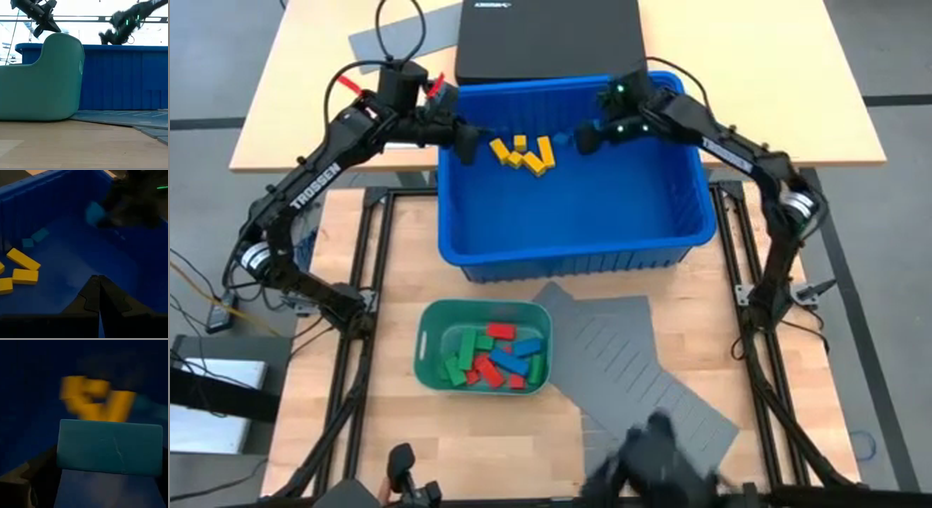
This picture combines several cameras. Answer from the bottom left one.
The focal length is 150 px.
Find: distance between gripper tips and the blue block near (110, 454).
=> Looks like 0.023 m.
